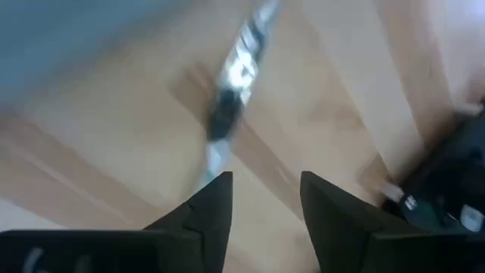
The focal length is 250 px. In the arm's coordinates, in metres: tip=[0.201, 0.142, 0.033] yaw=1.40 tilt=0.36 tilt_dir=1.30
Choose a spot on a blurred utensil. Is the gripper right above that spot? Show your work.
Blurred utensil: at (231, 83)
Where the gripper would land: (231, 138)
Gap right in the picture ≈ 0.000 m
Gap up in the picture ≈ 0.035 m
Picture right, in the arm's axes = (cos(yaw), sin(yaw)) = (cos(1.40), sin(1.40)) = (0.170, 0.985)
Picture up, in the arm's axes = (-sin(yaw), cos(yaw)) = (-0.985, 0.170)
Move = gap right * picture right + gap up * picture up = 0.000 * (0.170, 0.985) + 0.035 * (-0.985, 0.170) = (-0.034, 0.006) m
Target = tip + move = (0.201, 0.142) + (-0.034, 0.006) = (0.167, 0.148) m
Length of the move = sqrt((-0.034)^2 + 0.006^2) = 0.035 m
Lined up (within 0.02 m)? 0.035 >= 0.02, so no
